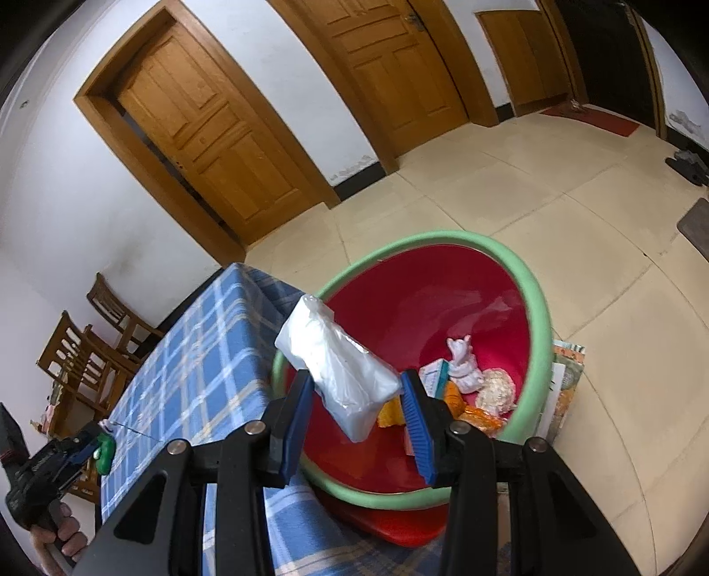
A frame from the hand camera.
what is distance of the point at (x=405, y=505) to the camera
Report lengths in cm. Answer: About 12.9 cm
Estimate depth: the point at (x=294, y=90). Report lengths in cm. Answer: About 115.1 cm
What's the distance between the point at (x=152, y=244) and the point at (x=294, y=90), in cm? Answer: About 144.4 cm
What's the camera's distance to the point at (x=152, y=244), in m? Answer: About 1.555 m
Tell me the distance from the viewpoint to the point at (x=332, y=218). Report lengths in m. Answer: About 1.625 m
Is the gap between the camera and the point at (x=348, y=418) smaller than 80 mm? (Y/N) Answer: N
